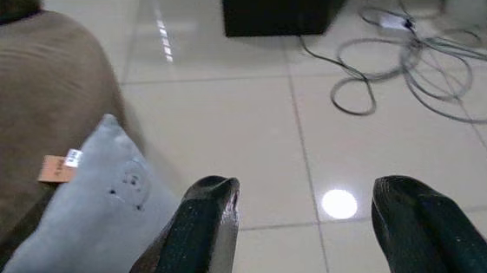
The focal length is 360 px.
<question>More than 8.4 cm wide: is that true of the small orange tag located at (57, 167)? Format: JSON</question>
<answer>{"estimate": false}</answer>
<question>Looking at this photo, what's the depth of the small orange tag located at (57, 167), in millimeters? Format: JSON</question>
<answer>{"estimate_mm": 544}</answer>
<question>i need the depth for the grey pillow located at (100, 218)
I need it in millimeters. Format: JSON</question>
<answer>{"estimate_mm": 527}</answer>
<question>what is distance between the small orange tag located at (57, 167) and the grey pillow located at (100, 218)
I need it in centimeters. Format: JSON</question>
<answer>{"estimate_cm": 10.7}</answer>
